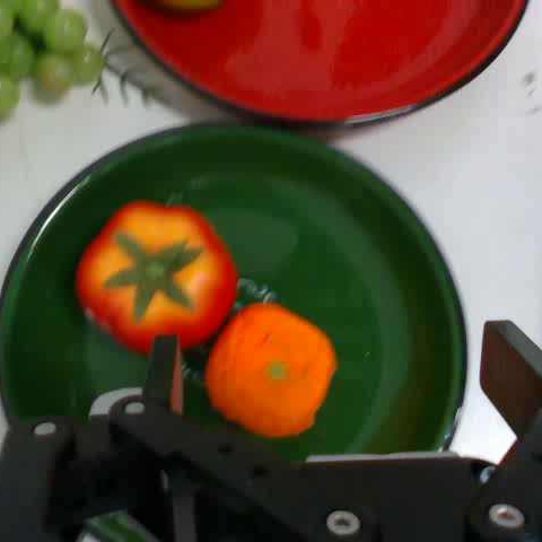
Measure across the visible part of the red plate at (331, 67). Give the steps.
Physical size ≈ 17.3 cm
Edges: (159, 61), (490, 61)
Size in pixels = 490 − 159 = 331 px
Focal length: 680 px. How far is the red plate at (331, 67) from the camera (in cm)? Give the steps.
Distance = focal length × physical size ÷ size in pixels = 680 × 17.3 ÷ 331 = 35.5 cm
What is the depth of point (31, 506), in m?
0.103
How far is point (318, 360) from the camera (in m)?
0.305
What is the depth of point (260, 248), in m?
0.357
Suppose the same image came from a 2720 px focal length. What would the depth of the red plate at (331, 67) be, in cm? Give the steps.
Distance = focal length × physical size ÷ size in pixels = 2720 × 17.3 ÷ 331 = 142.2 cm
